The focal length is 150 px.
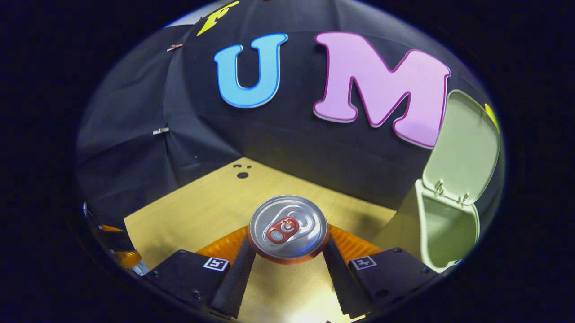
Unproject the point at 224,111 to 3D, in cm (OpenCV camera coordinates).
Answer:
(-26.5, -26.5, 53.2)

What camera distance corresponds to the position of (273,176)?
0.642 metres

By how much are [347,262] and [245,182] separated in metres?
0.572

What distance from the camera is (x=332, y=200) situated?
506 millimetres

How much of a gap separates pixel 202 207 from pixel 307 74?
23.34 inches

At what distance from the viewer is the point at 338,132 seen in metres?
0.368

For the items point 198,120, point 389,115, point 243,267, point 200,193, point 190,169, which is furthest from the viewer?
point 190,169

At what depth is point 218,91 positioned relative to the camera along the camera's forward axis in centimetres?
44.9

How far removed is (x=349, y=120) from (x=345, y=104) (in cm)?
4.8

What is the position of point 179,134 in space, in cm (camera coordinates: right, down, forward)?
(-54.6, -18.2, 56.4)

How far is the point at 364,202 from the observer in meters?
0.486

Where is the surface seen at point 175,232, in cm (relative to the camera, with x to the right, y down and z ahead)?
(-37.0, 24.9, 32.2)

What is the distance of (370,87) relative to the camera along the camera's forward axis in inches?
9.54

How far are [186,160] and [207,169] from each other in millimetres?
153

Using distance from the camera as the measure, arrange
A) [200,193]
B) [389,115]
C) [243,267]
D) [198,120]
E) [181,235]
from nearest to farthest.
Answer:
[243,267], [389,115], [181,235], [200,193], [198,120]

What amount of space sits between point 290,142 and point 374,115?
0.291 meters

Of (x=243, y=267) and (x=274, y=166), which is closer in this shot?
(x=243, y=267)

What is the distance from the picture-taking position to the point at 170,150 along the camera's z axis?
62.3cm

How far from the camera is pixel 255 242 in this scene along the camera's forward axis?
0.086m

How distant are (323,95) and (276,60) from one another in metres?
0.176

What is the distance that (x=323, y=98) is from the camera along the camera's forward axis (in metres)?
0.326

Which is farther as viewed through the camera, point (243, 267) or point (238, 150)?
point (238, 150)

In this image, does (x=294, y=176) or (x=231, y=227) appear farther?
(x=294, y=176)
